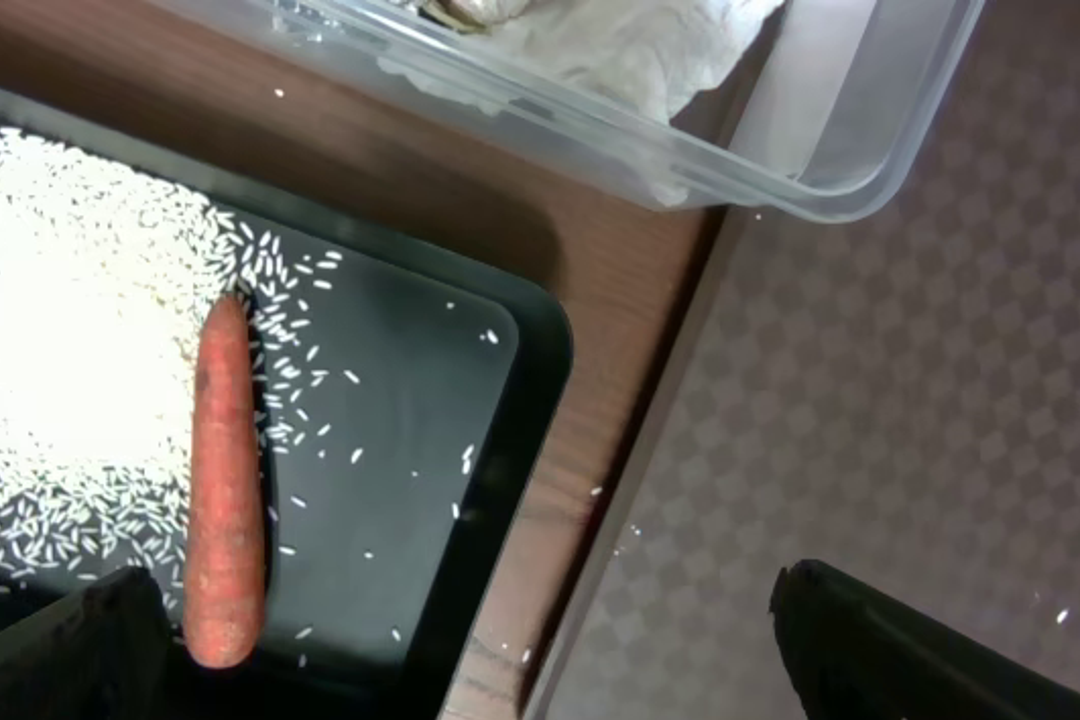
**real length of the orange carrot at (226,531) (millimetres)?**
129 millimetres, roughly.

